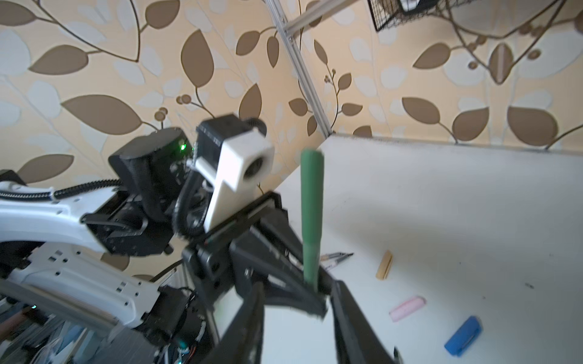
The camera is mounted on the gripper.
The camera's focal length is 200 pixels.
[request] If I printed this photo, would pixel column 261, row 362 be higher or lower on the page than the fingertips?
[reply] Lower.
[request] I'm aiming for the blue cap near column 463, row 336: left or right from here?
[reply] Right.
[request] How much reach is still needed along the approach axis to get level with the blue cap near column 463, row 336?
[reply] Approximately 0.092 m.
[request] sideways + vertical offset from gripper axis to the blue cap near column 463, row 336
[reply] Right: 0.224 m, then down: 0.218 m.
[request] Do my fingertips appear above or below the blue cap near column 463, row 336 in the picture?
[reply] Above.
